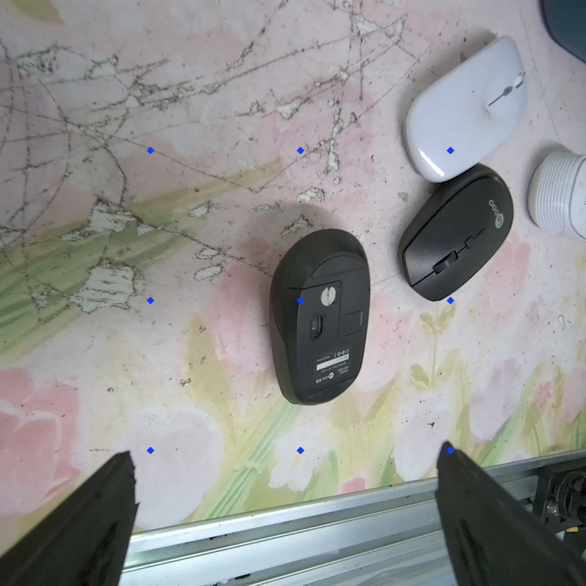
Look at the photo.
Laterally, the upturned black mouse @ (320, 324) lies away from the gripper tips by 1.7 cm right.
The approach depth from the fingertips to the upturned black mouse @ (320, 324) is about 8.5 cm.
